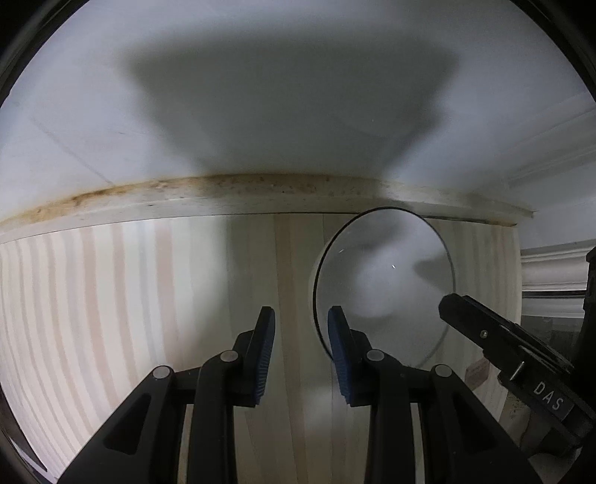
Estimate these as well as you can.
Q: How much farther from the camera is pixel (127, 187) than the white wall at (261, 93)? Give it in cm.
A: 4.8 cm.
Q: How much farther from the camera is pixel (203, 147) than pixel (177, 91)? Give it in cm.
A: 4.9 cm.
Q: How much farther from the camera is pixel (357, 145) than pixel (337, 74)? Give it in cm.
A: 5.8 cm.
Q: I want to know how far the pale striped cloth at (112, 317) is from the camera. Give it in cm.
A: 13.7 cm.
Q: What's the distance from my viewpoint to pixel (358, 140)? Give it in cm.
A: 12.2 cm.
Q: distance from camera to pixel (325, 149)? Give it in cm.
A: 13.3 cm.
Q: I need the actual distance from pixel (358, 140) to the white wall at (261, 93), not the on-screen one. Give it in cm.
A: 6.6 cm.
